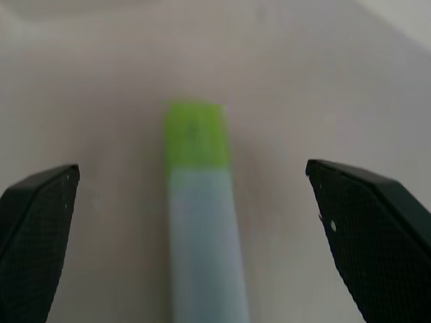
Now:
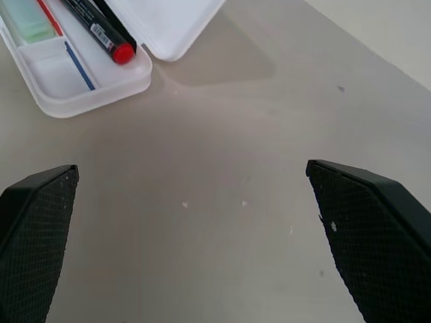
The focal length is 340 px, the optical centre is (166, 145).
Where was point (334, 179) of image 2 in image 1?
on the gripper
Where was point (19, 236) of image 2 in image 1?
on the gripper
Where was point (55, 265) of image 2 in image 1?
on the gripper
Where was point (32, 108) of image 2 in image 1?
out of view
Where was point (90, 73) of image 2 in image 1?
out of view
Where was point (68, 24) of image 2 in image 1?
out of view
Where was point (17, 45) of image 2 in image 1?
out of view
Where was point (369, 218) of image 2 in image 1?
on the gripper
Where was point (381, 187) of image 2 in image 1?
on the gripper
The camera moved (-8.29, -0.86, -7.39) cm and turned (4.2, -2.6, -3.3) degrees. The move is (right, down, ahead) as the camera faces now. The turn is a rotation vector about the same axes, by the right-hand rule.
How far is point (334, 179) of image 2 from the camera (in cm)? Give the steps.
Match in image 1: it moves with the camera, so can't triangulate
Depth ≈ 8.8 cm
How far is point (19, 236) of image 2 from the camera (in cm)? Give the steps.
Match in image 1: it moves with the camera, so can't triangulate
Depth ≈ 6.4 cm
